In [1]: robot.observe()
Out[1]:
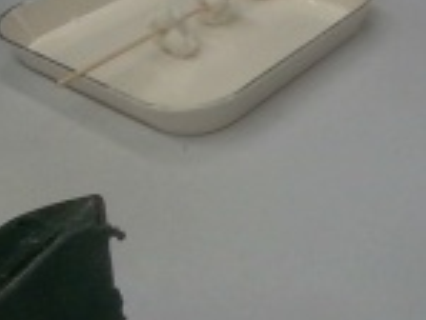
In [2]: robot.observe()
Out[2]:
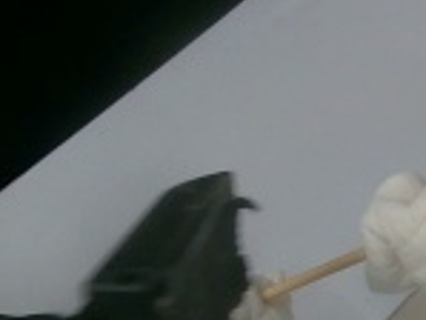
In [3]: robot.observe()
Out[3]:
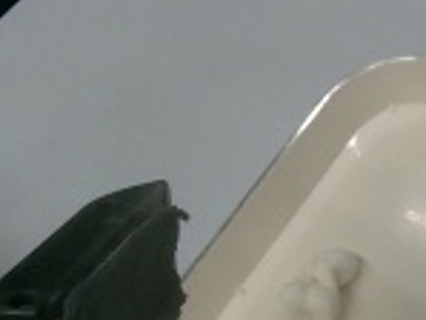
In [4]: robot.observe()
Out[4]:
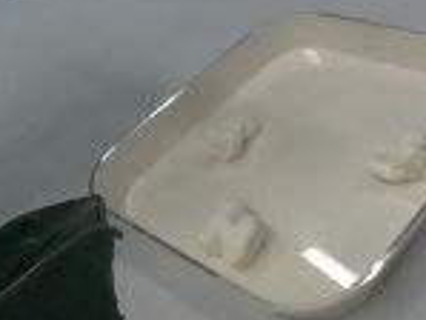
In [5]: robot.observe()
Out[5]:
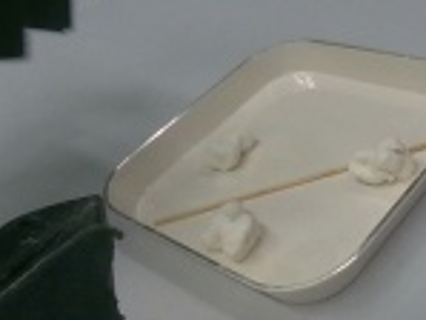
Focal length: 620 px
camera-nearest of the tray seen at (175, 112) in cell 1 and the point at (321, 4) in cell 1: the tray seen at (175, 112) in cell 1
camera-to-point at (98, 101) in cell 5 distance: 439 mm
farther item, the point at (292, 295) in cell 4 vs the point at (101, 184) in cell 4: the point at (101, 184) in cell 4
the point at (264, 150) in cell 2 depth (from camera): 367 mm
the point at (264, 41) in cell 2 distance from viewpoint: 451 mm
